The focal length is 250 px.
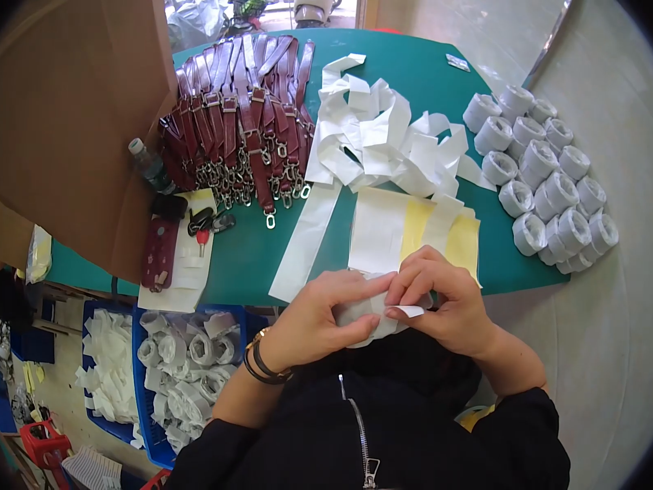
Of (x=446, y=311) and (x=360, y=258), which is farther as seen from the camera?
(x=360, y=258)

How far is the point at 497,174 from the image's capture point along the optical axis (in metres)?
0.526

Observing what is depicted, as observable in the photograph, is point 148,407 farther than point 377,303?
Yes

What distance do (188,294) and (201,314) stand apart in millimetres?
393

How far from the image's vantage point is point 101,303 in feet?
2.673

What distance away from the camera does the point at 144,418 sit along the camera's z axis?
575 mm

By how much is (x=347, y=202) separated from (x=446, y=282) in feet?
1.173

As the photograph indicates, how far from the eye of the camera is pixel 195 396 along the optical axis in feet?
1.920

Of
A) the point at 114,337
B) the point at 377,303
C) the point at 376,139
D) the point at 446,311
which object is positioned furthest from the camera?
the point at 114,337

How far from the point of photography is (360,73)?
71.6 cm

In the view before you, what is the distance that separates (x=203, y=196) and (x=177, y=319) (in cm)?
52.4

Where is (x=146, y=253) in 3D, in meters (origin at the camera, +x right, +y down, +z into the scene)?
(-0.407, 0.019, 0.460)

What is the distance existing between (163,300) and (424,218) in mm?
577

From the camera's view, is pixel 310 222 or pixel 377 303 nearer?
pixel 377 303

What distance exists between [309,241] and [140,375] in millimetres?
808

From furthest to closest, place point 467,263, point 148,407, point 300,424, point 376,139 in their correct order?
1. point 148,407
2. point 376,139
3. point 467,263
4. point 300,424

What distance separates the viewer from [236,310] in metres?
0.750

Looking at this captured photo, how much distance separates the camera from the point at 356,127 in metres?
0.574

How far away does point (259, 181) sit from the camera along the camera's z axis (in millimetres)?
487

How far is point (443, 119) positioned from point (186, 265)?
2.257 feet

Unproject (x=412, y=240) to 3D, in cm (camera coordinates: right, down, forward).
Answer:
(17.4, -1.0, 48.9)

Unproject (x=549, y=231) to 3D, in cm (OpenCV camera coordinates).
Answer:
(54.7, -3.3, 43.2)

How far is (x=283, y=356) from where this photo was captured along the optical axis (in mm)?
211
